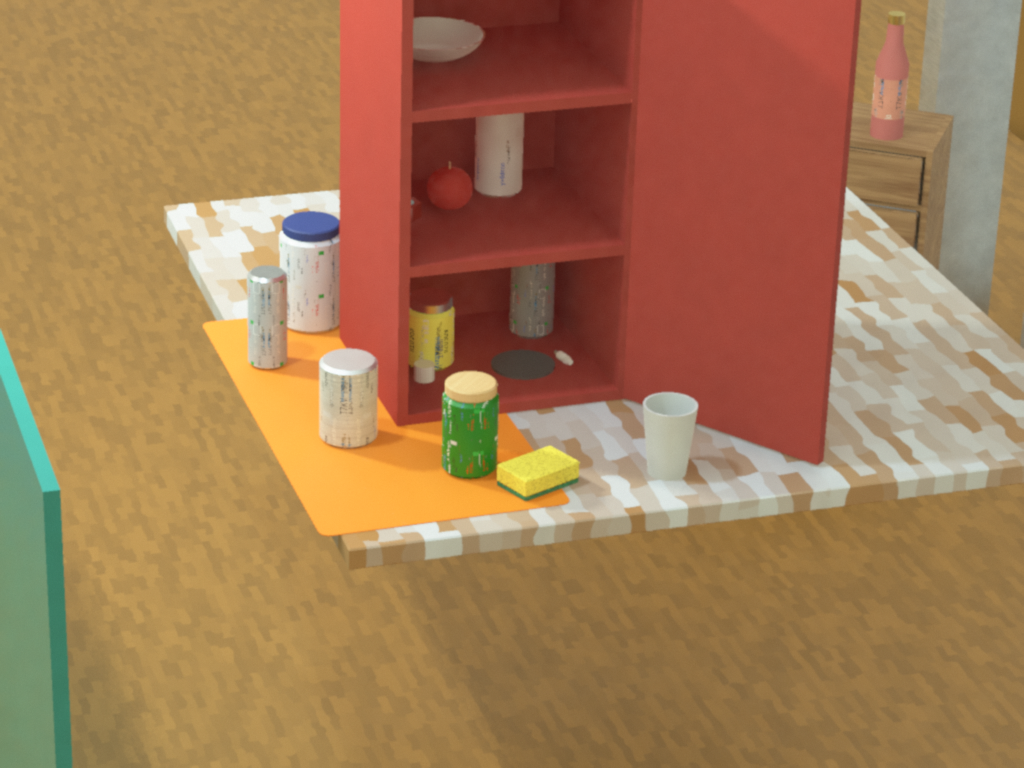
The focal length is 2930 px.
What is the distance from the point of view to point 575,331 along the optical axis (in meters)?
4.009

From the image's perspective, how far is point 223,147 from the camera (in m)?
6.664

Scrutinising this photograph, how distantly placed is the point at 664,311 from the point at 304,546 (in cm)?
137.7

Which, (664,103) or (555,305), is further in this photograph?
(555,305)

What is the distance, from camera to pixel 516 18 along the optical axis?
12.819 ft

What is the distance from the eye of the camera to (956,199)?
224.83 inches

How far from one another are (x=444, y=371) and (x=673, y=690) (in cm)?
92.3

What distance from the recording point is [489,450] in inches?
143.56

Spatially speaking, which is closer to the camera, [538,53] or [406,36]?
[406,36]

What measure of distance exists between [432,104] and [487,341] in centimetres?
47.1

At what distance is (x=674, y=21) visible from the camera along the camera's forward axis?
3618 millimetres

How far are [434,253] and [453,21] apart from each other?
0.326 meters

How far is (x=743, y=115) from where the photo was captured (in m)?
3.602

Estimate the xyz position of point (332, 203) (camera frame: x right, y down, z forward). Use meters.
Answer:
(-0.274, -0.276, 4.468)

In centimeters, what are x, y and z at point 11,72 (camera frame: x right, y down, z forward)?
(-121.0, -75.3, 707.4)

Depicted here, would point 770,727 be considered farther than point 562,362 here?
Yes

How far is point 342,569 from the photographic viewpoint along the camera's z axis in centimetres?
492.1
